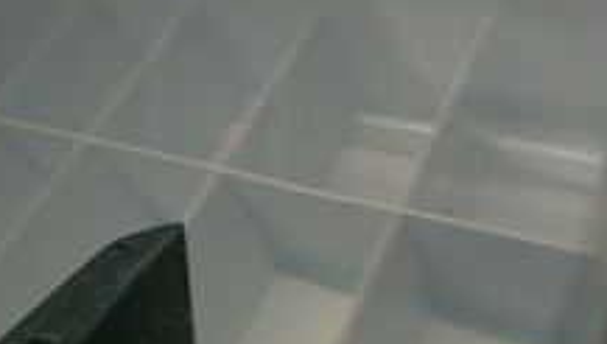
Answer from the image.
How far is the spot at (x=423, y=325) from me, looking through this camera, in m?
I'd say 0.185 m.
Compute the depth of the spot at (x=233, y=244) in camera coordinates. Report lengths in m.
0.200 m from the camera.
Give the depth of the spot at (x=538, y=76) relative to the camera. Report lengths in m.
Close to 0.193 m.
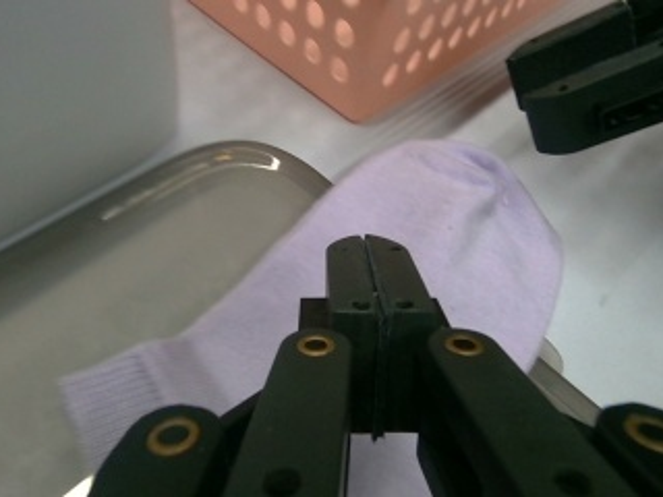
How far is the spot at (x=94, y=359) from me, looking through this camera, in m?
I'd say 0.123 m.
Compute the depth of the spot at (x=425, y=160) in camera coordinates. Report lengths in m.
0.158 m from the camera.
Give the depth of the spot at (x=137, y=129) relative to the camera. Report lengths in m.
Close to 0.148 m.
